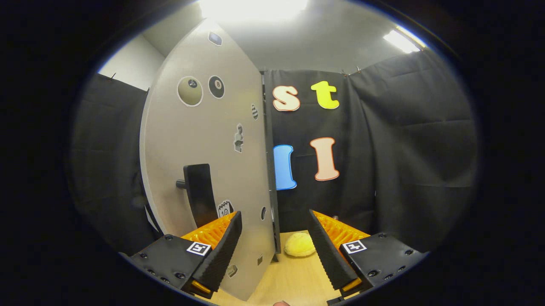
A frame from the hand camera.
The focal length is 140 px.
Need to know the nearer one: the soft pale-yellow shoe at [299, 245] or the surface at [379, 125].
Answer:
the soft pale-yellow shoe at [299, 245]
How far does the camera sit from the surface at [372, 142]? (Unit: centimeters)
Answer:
75.5 centimeters
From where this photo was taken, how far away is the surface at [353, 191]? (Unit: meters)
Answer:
0.806 meters
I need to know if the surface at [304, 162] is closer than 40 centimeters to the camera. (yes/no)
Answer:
no
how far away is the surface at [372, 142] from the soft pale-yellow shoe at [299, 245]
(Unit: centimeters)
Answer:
82.0 centimeters
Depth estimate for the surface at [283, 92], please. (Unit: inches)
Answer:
33.8 inches
